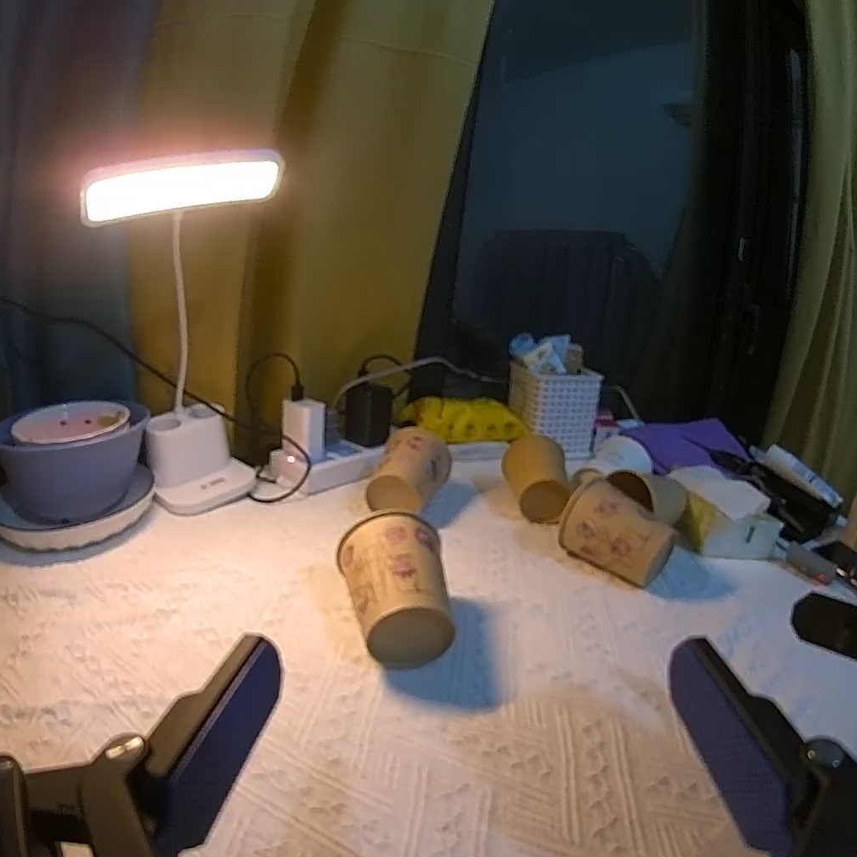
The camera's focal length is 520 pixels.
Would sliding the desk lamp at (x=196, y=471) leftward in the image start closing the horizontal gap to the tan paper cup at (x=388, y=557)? no
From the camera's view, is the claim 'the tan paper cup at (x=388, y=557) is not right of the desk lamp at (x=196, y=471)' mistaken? yes
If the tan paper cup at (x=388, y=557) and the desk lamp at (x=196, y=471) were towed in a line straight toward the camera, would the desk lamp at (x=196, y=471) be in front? no
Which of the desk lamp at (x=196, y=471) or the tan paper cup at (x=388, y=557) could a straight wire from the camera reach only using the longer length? the desk lamp
